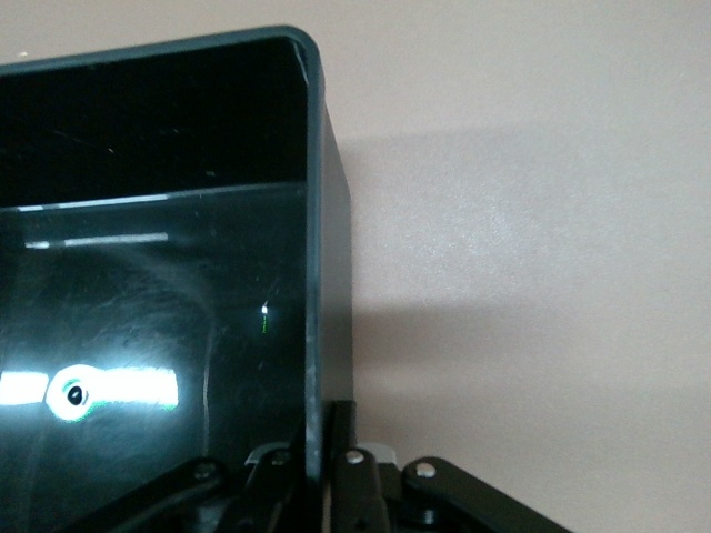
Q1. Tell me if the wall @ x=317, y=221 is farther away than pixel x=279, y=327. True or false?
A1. false

